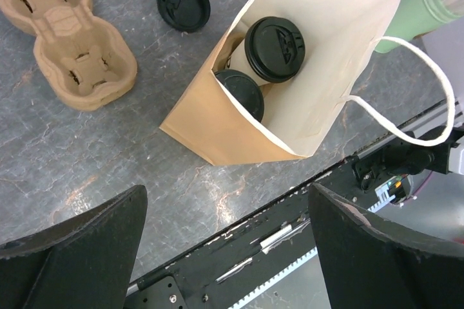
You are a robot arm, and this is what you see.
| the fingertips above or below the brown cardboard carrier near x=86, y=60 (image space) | below |
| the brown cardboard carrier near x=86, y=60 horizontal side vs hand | left |
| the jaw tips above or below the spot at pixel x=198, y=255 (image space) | above |
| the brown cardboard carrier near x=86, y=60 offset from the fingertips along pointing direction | 10.5 inches |
